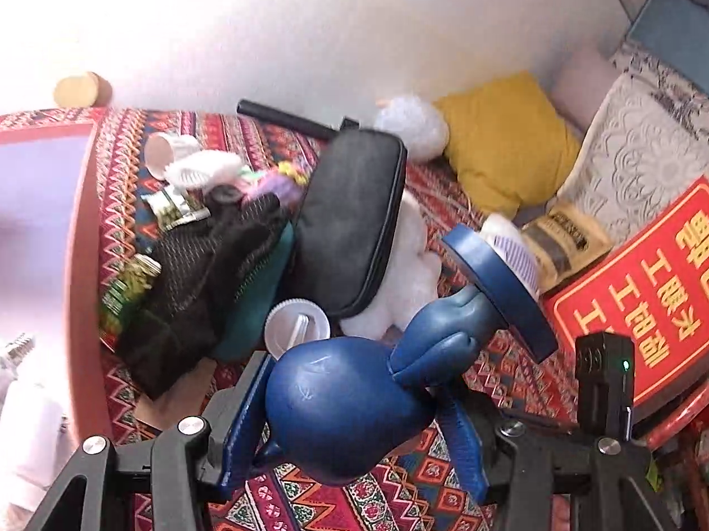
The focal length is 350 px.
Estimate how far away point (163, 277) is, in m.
0.256
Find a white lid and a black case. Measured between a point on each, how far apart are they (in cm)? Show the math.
White lid: pixel (296, 325), depth ≈ 30.4 cm
Black case: pixel (349, 221), depth ≈ 34.3 cm
Gap in the image plane ≈ 10.8 cm
Depth gap = 34.3 - 30.4 = 3.9 cm
Straight-line distance = sqrt(gap in the image plane^2 + depth gap^2) = sqrt(10.8^2 + 3.9^2) = 11.5 cm
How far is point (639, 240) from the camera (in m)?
0.515
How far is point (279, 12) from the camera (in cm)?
49.0
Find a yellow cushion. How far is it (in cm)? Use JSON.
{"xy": [506, 148], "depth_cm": 72.1}
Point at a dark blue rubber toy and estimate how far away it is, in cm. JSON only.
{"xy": [349, 412], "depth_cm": 7.8}
